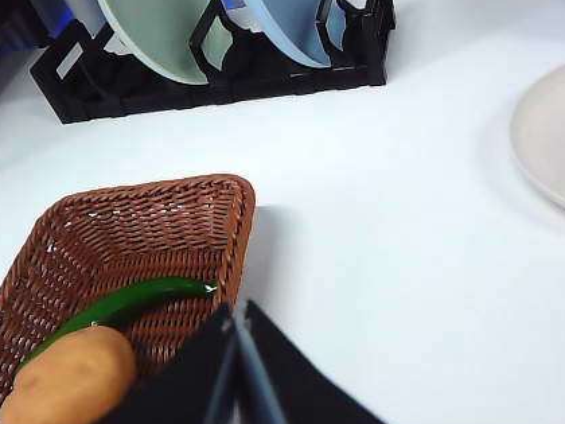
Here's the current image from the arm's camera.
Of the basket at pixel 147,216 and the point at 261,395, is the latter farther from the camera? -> No.
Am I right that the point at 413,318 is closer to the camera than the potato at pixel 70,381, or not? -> No.
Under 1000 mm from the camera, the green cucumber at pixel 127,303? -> Yes.
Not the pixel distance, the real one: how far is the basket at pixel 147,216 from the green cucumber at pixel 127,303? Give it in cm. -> Approximately 8.4 cm.
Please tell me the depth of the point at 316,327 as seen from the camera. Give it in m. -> Depth: 0.428 m.
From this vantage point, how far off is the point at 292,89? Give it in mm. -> 635 mm.
